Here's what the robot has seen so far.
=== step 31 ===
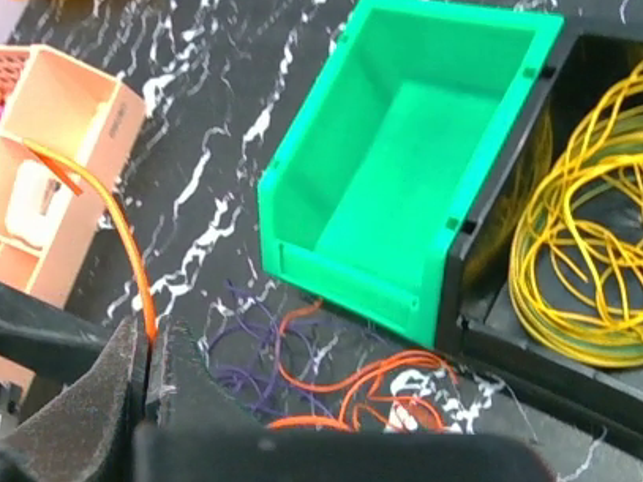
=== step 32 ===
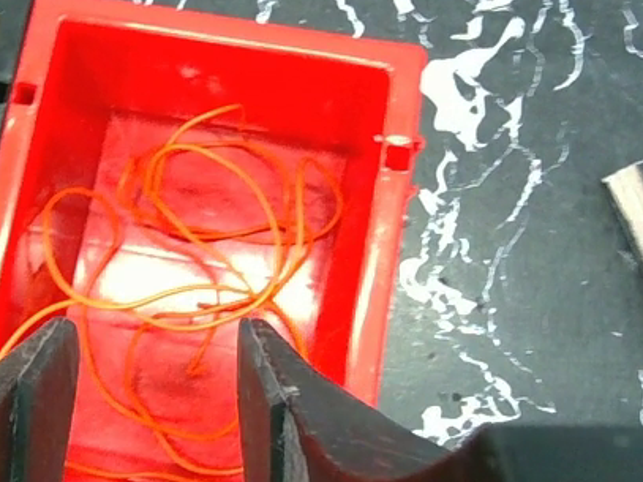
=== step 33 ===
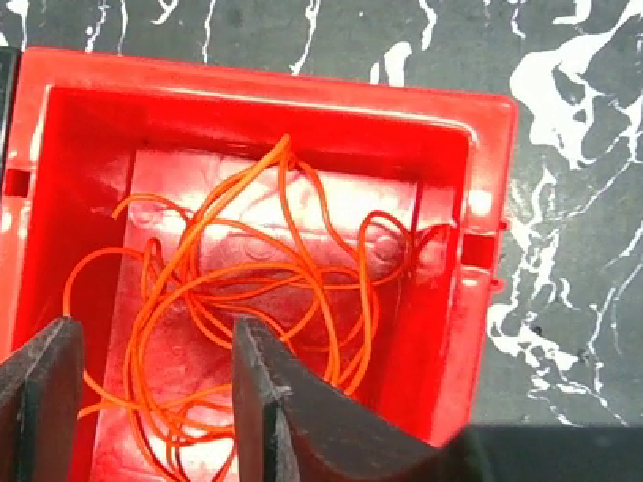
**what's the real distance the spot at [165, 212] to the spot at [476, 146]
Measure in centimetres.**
11.6

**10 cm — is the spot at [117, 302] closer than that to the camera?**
no

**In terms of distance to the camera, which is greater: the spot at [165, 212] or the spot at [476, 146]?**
spot at [165, 212]

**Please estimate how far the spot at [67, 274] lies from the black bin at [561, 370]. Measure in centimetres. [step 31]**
37.8

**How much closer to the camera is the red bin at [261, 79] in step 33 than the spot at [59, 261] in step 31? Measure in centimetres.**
37.3

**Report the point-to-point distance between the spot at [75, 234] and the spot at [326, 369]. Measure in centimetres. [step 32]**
10.6

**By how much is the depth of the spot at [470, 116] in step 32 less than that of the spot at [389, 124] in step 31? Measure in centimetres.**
19.6

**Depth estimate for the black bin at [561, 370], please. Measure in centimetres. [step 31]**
35.2

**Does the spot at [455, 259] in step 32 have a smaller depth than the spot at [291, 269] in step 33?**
no

